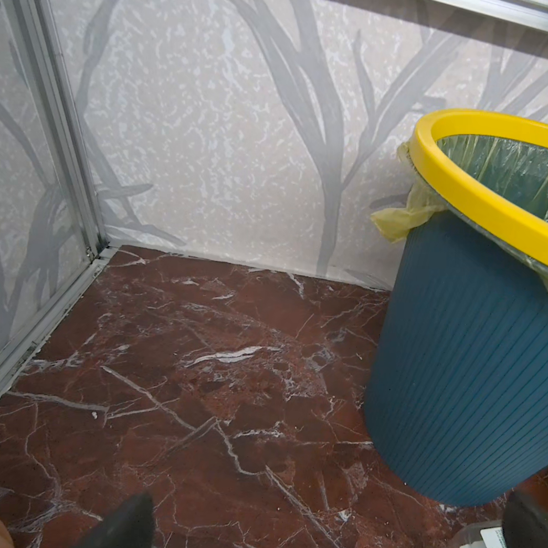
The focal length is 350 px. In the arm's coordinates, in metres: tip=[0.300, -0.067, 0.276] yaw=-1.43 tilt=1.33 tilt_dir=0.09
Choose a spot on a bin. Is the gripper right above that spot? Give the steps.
Bin: pixel (478, 382)
Spot straight below the gripper: below the image
Error right in the image ~ 0.132 m
Error up in the image ~ 0.125 m
Image right, in the arm's axes = (cos(yaw), sin(yaw)) = (cos(-1.43), sin(-1.43)) = (0.140, -0.990)
Image up, in the arm's axes = (-sin(yaw), cos(yaw)) = (0.990, 0.140)
Move = error right * image right + error up * image up = 0.132 * (0.140, -0.990) + 0.125 * (0.990, 0.140) = (0.142, -0.113) m
New position = tip + move = (0.300, -0.067) + (0.142, -0.113) = (0.442, -0.180) m
Distance to move = sqrt(0.142**2 + (-0.113)**2) = 0.181 m
Lined up (within 0.02 m)? 0.181 >= 0.02, so no
